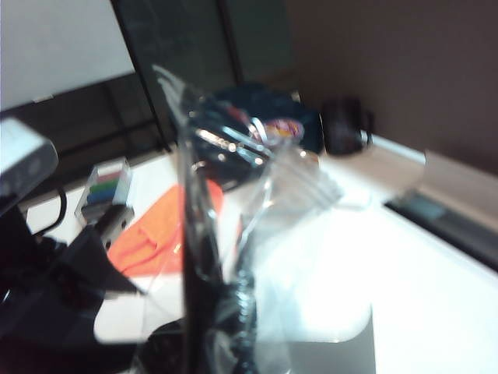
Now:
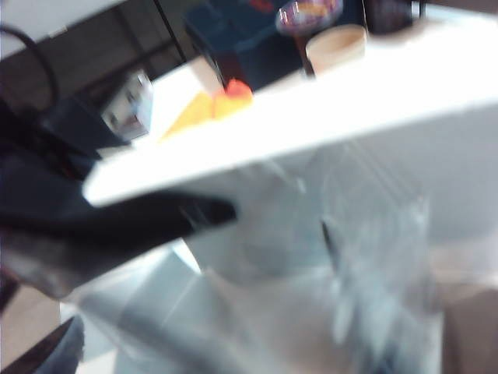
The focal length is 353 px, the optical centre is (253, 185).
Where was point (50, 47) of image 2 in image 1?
[32, 111]
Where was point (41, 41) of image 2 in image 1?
[25, 104]
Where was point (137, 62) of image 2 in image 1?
[117, 135]
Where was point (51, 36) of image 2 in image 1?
[36, 101]
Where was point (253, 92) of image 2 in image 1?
[223, 192]
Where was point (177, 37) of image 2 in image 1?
[159, 116]
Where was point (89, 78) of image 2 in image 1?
[65, 143]
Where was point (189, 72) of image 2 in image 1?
[167, 162]
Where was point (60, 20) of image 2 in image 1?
[47, 89]
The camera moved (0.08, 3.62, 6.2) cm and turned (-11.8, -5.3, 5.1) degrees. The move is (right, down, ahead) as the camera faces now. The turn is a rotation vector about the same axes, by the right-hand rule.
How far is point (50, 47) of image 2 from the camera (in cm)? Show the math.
Match in image 1: (32, 111)
Lens distortion: small
Without the rotation = (32, 111) rotated by (11.8, 5.3, -5.1) degrees = (55, 56)
Shift in y = 56 - 47 = 9 px, too small to triangulate
Depth by eye ~ 219.4 cm
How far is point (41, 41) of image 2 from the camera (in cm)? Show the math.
Match in image 1: (25, 104)
Lens distortion: small
Without the rotation = (25, 104) rotated by (11.8, 5.3, -5.1) degrees = (47, 50)
Shift in y = 50 - 41 = 9 px, too small to triangulate
Depth by eye ~ 215.4 cm
